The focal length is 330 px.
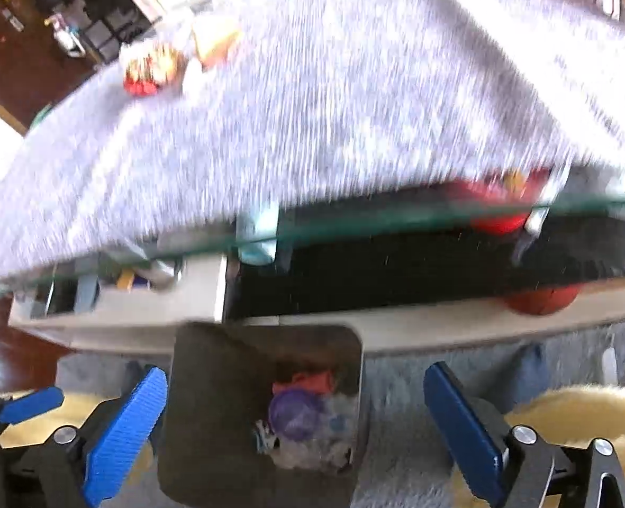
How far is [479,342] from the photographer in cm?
38.8

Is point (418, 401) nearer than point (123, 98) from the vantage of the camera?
No

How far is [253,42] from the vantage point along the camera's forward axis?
235mm

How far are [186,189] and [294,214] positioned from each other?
68 millimetres

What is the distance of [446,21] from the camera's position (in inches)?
6.87

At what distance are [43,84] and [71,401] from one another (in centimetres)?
237.1

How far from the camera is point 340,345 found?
0.853ft

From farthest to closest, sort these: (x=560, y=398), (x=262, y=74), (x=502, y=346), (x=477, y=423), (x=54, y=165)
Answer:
1. (x=502, y=346)
2. (x=54, y=165)
3. (x=560, y=398)
4. (x=262, y=74)
5. (x=477, y=423)

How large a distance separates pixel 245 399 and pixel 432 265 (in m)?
0.291

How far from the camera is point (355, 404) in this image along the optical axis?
0.422m

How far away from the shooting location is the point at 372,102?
15.2cm

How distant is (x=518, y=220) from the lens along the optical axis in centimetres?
26.2

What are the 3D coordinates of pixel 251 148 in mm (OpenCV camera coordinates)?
(-31, -55, 162)

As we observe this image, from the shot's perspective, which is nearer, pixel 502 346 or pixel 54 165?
pixel 54 165

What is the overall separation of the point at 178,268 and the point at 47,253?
16.6 centimetres

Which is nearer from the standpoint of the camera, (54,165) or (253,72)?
(253,72)

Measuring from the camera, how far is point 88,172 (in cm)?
22.6

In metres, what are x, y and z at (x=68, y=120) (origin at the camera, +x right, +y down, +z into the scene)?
(-0.359, -0.211, 0.356)

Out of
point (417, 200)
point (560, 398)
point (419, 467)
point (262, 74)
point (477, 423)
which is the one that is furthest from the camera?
point (419, 467)

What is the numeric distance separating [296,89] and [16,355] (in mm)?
1118

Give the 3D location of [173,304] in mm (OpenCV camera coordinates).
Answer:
(-155, 55, 338)

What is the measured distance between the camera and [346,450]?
0.391 m

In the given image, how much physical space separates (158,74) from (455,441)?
12.57 inches
